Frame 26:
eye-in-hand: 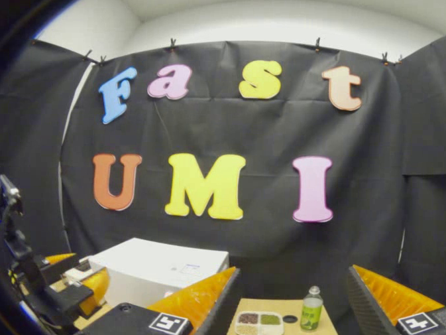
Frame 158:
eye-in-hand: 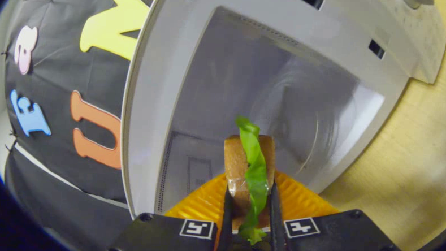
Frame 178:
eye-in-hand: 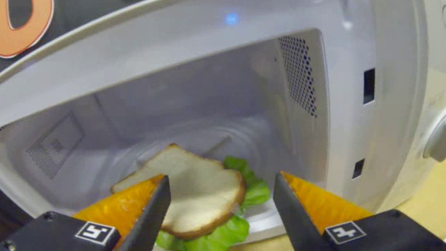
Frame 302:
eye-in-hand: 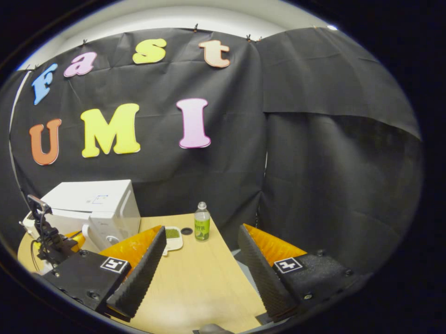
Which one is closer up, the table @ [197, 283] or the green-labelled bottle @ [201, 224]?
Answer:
The table
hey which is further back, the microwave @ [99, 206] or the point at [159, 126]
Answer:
The point at [159, 126]
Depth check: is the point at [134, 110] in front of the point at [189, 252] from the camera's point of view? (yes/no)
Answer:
No
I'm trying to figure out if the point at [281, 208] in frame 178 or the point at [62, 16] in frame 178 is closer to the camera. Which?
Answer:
The point at [281, 208] in frame 178
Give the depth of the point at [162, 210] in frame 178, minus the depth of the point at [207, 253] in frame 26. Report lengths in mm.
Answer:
-592 mm
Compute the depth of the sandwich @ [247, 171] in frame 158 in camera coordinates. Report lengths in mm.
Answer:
111 mm
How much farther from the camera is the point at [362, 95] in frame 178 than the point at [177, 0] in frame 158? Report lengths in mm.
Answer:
49 mm
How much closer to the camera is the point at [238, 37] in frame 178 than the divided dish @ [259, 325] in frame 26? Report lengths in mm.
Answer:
429 mm
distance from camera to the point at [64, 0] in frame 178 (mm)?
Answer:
340 mm
